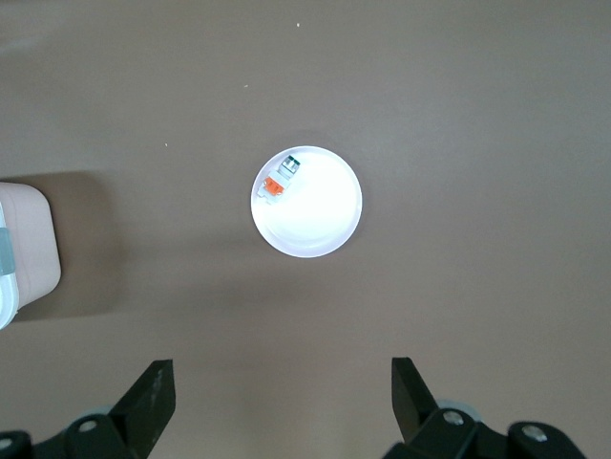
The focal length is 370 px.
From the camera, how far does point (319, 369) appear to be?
2.175 ft

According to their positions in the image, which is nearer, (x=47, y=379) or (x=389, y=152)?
(x=389, y=152)

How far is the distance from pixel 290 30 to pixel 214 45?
12.7 cm

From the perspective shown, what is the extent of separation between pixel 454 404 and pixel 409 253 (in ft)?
0.945

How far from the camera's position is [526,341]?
2.111ft

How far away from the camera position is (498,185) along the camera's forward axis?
0.612 metres

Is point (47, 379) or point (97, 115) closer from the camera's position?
point (97, 115)

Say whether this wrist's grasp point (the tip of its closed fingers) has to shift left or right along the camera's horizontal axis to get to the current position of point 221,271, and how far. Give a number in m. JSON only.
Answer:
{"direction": "left", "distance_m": 0.141}

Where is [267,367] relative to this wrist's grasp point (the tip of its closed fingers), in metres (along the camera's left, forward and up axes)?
(0.061, 0.502, -0.187)

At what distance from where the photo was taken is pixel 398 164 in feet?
2.013

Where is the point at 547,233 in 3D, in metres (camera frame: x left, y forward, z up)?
(-0.405, 0.619, -0.005)

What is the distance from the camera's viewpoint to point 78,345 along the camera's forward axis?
672mm

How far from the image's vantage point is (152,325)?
0.662 m

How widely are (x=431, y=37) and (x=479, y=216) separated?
301mm

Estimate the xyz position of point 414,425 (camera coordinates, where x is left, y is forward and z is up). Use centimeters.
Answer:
(-3.4, 11.7, -6.2)

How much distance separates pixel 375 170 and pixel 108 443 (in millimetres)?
569

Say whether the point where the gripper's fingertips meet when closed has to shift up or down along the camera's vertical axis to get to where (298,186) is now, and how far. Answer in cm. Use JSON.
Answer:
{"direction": "up", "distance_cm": 13.4}

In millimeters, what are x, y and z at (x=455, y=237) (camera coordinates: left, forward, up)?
(-251, 625, -11)

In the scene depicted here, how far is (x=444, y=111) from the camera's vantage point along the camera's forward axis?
600mm

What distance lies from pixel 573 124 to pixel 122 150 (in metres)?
0.749

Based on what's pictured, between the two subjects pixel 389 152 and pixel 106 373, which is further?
pixel 106 373

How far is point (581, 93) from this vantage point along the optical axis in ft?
1.932

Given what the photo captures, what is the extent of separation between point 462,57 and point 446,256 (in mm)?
325

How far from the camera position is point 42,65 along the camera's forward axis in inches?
24.09

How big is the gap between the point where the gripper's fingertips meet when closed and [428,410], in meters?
0.070
